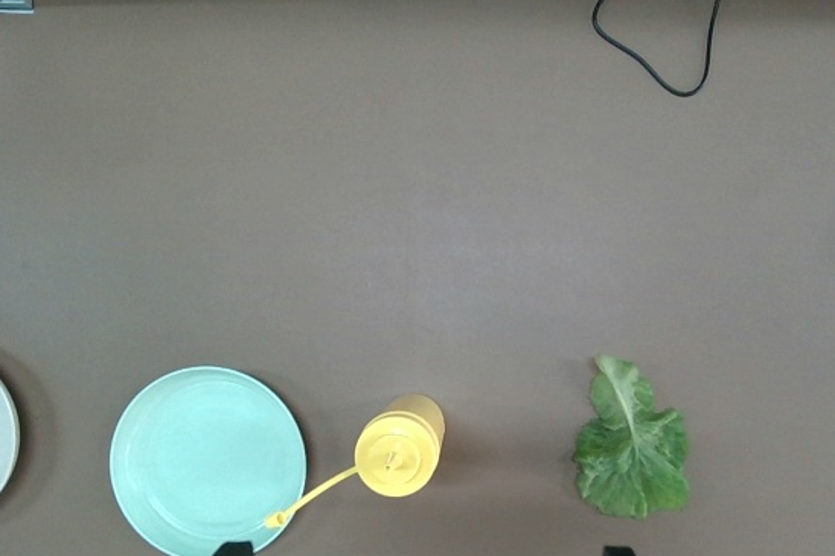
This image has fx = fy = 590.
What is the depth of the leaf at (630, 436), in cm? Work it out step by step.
Physical span ≈ 15.6 cm
Edge pixels: (630, 363), (630, 517)
Span in the image = 517 − 363 = 154 px
Distance from the camera = focal length × physical span ÷ span in the image = 590 × 15.6 ÷ 154 = 59.8 cm
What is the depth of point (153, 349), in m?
0.611
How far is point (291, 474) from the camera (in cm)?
59.9
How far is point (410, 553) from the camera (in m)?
0.611
